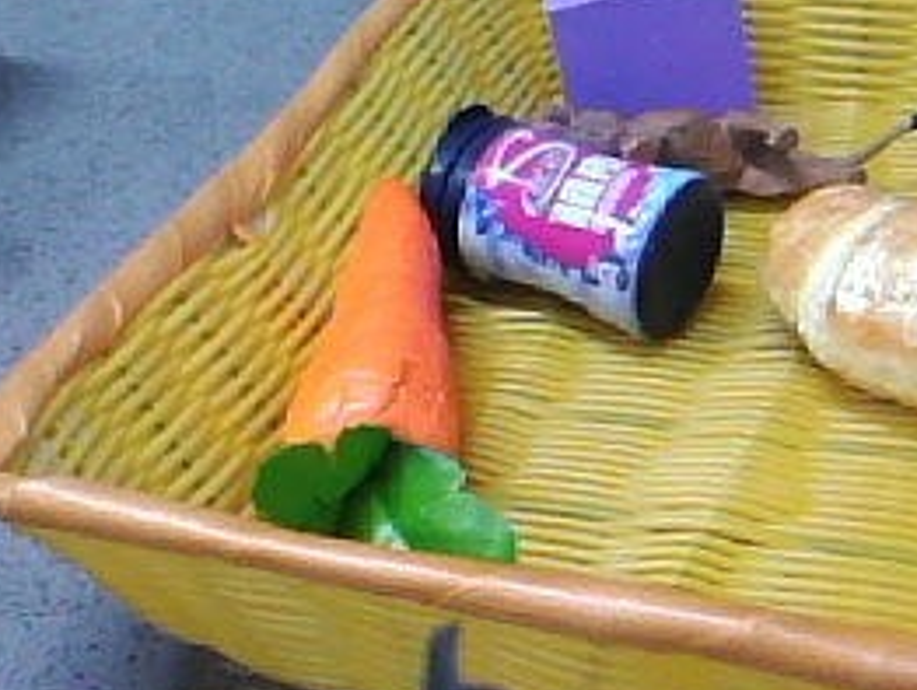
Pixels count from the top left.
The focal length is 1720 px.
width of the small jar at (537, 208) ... 1.7 inches
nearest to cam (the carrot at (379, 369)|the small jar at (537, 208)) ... the carrot
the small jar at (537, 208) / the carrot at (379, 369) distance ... 4.0 inches
